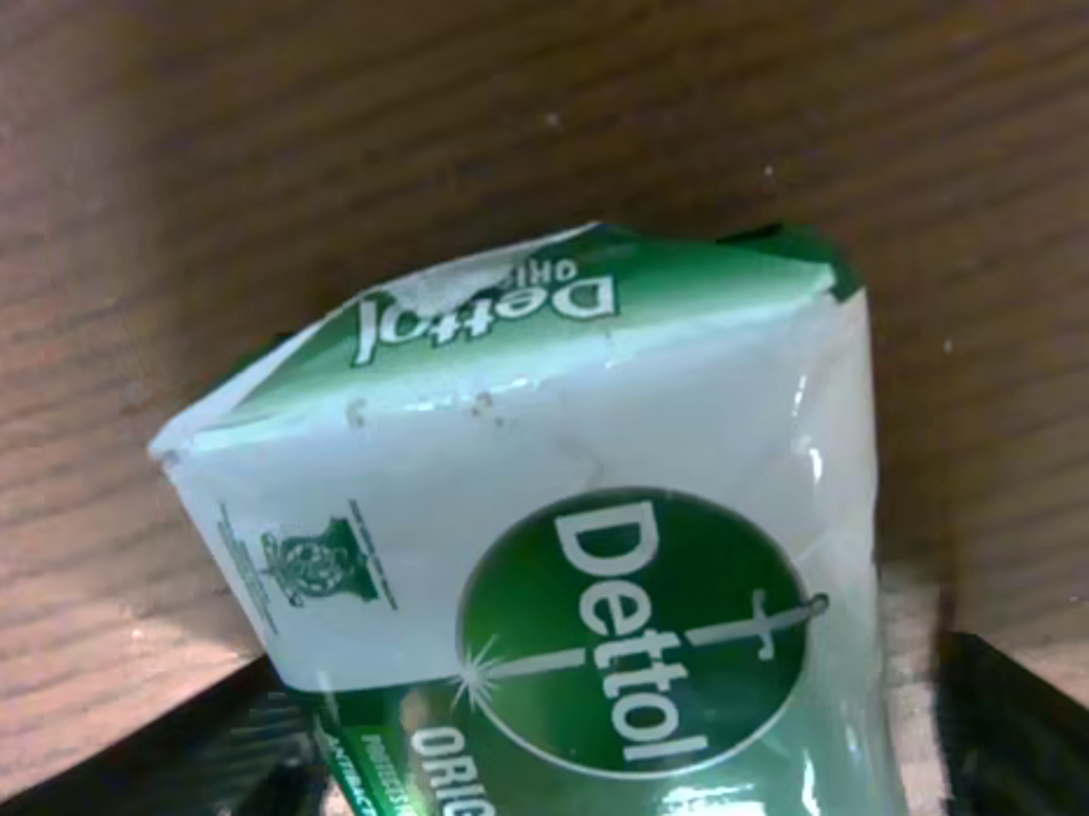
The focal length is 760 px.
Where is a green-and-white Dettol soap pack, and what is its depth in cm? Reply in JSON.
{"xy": [525, 481], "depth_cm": 5.3}
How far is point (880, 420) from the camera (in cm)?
8.4
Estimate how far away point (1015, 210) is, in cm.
7.6
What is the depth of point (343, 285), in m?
0.08
